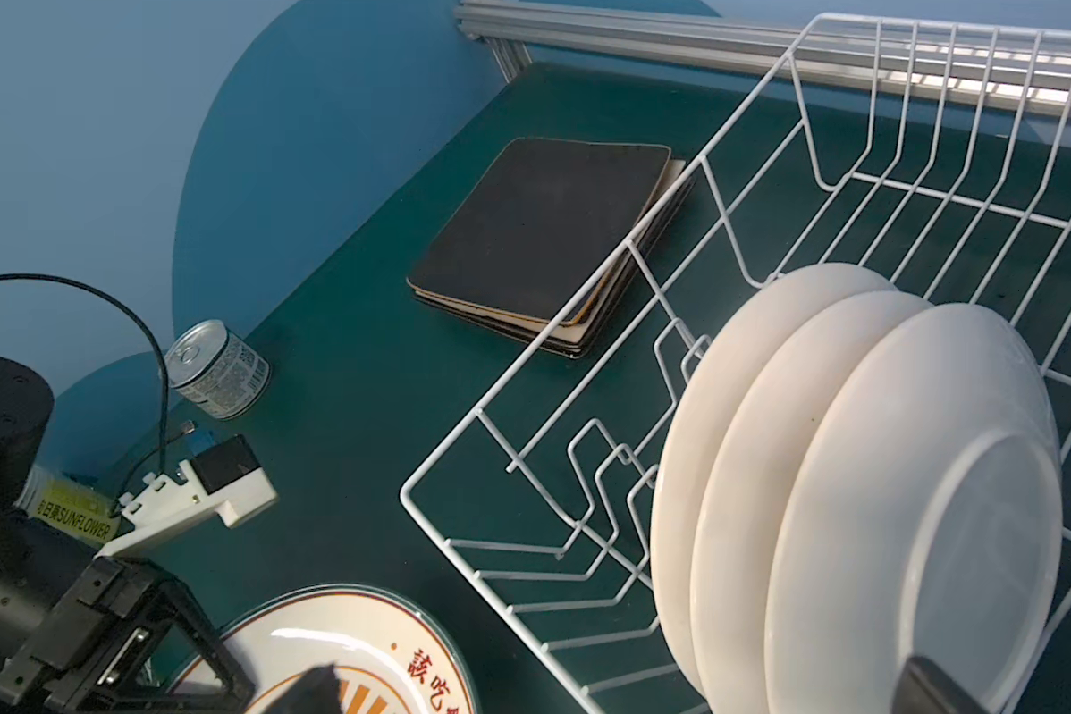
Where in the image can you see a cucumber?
cucumber not visible

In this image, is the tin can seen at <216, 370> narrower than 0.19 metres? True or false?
true

